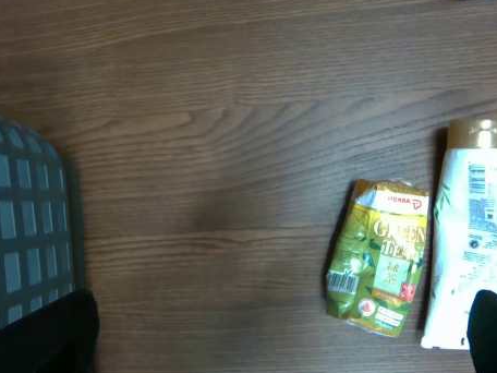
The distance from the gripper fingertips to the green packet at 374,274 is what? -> 0.236 m
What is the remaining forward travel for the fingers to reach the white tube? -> 0.197 m
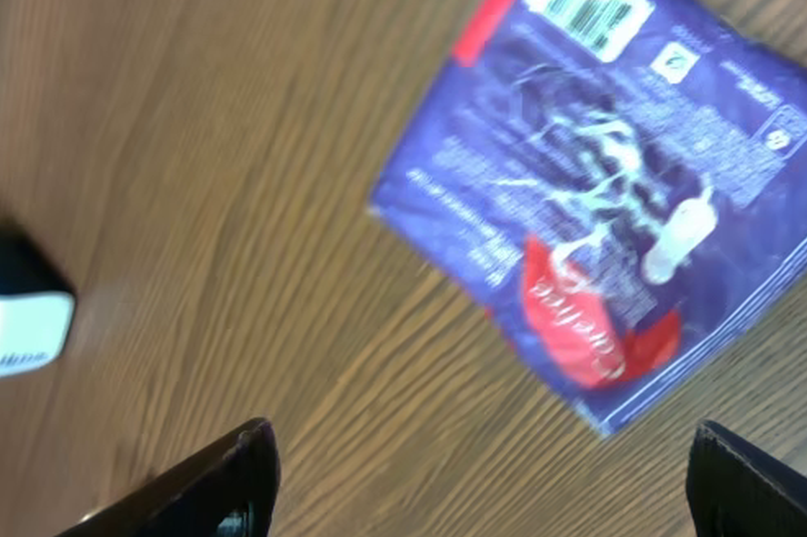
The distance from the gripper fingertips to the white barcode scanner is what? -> 0.445 m
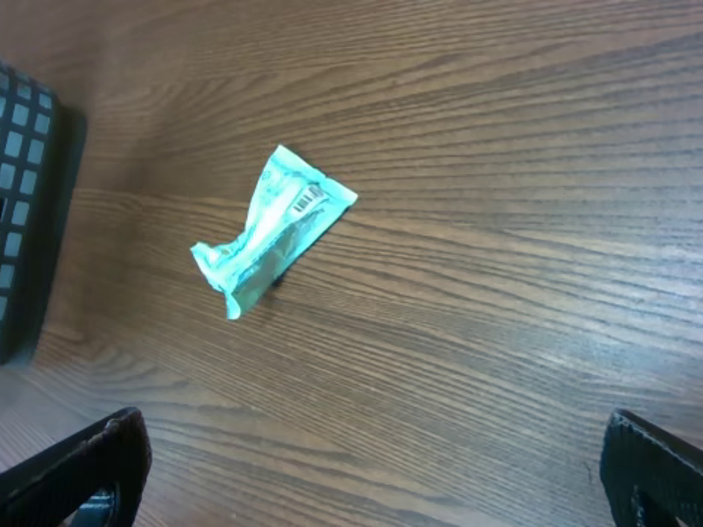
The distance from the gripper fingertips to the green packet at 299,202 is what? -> 0.265 m
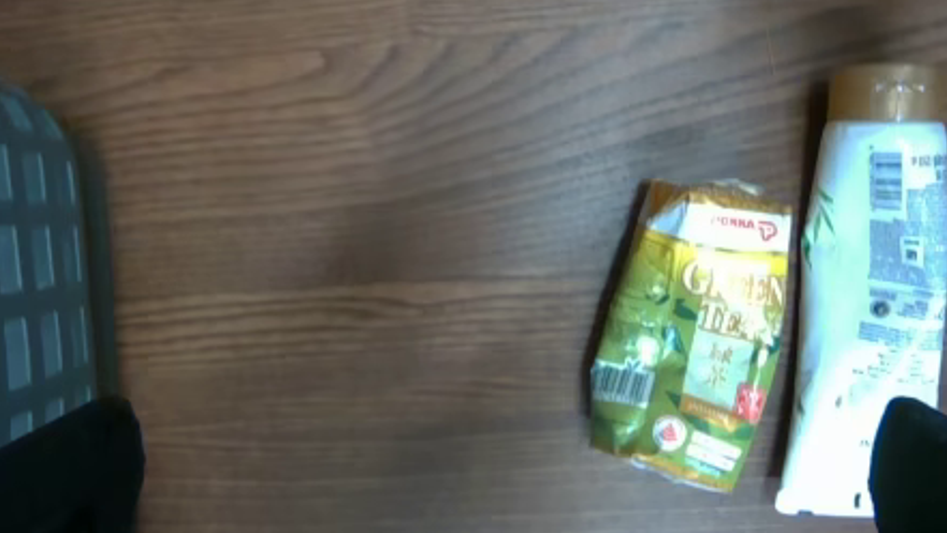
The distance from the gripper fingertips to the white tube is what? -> 0.269 m
